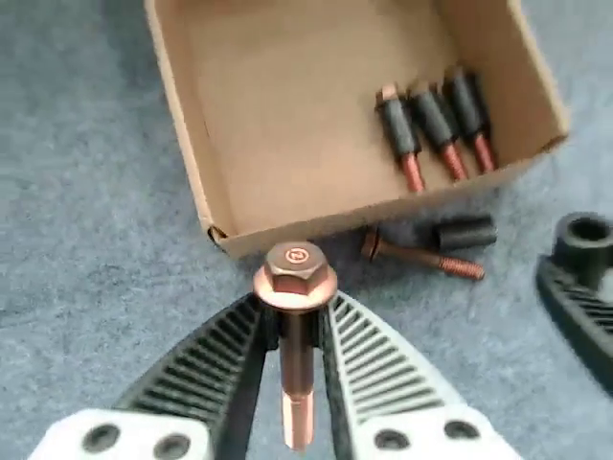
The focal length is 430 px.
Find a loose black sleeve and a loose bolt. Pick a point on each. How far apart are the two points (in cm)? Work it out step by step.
Loose black sleeve: pixel (462, 233), depth ≈ 24.3 cm
Loose bolt: pixel (420, 257), depth ≈ 24.6 cm
Gap in the image plane ≈ 2.6 cm
Depth gap = 24.6 - 24.3 = 0.3 cm
Straight-line distance = √(gap in the image plane² + depth gap²) = √(2.6² + 0.3²) = 2.6 cm
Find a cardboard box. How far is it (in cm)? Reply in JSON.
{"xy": [287, 116], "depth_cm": 27.6}
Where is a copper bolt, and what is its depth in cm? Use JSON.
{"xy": [295, 360], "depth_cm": 12.3}
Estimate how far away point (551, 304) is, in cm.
13.7
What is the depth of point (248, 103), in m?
0.28
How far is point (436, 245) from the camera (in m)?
0.26
